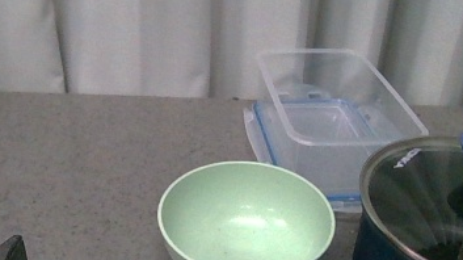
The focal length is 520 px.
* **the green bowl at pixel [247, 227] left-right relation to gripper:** right
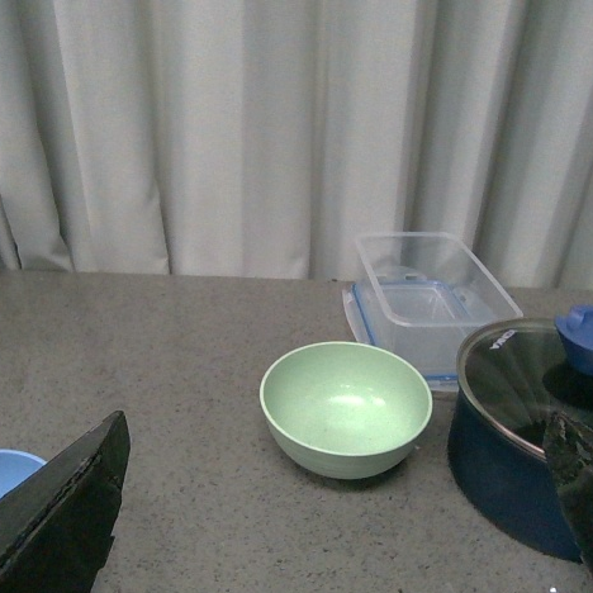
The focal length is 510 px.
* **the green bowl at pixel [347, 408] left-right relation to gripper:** right
